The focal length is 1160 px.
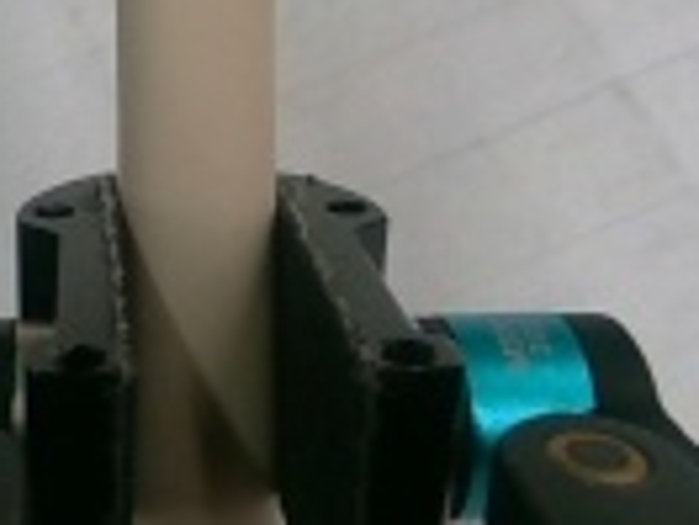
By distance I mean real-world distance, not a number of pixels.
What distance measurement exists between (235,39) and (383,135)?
0.087m

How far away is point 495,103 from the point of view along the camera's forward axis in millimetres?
187

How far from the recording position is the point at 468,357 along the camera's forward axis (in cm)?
8.4

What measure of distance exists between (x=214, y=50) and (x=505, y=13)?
105 mm

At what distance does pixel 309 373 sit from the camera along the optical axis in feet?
0.297

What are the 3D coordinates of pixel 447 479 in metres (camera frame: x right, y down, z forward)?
(0.006, 0.014, 0.080)

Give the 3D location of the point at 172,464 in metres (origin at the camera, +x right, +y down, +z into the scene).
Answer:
(-0.015, 0.017, 0.098)

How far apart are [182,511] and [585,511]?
0.041 meters

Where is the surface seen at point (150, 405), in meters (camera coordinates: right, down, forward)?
(-0.017, 0.012, 0.098)

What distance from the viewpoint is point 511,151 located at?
18.4cm

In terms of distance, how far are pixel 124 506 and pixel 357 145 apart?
0.362ft

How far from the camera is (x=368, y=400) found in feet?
0.253

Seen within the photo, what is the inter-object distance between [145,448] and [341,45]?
0.103 meters

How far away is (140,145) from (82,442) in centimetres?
3.1

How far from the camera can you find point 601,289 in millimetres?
179

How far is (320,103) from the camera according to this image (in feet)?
0.600

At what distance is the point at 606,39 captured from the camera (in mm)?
193

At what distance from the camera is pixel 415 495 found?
7.9cm
